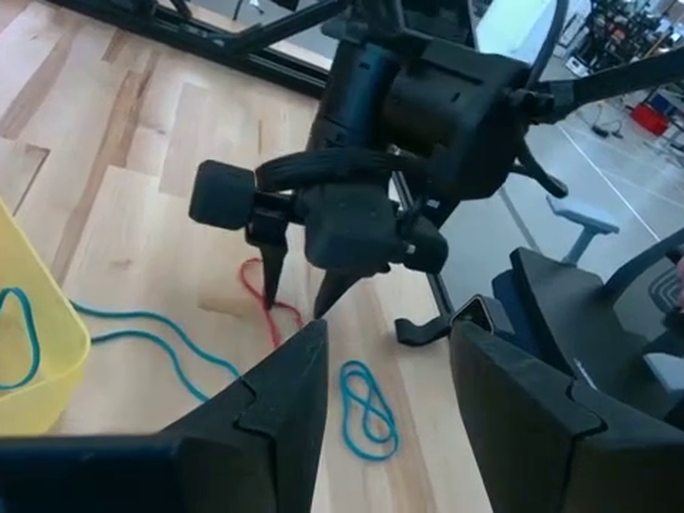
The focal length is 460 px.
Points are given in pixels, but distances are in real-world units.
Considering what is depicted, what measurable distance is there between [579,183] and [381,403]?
3.659m

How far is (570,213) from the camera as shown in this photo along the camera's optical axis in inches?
53.94

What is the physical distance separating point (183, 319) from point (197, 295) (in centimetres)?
2.6

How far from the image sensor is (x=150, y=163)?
1.408 feet

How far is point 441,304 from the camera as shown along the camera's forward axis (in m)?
0.466

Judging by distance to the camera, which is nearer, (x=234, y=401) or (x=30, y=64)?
(x=234, y=401)

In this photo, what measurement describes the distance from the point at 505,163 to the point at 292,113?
16.40 inches

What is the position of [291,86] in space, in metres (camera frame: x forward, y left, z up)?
(0.666, 0.073, 0.245)

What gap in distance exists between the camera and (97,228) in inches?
13.85

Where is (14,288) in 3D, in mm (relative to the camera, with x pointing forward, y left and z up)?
(263, 186, -18)

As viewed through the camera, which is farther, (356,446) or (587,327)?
(587,327)

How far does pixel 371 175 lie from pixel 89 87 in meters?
0.349

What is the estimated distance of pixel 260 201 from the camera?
30.7 centimetres

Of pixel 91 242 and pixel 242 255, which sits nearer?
pixel 91 242

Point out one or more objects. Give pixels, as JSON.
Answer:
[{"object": "red band", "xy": [271, 325]}]

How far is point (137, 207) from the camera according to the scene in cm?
38.5

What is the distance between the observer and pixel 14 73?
1.430 feet

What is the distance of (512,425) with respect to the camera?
2.92 inches
